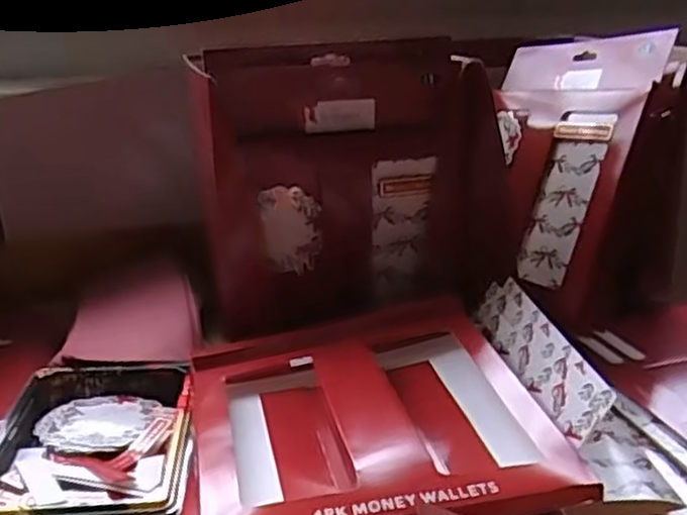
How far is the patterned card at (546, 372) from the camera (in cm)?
46.4
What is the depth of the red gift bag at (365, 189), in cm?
57.9
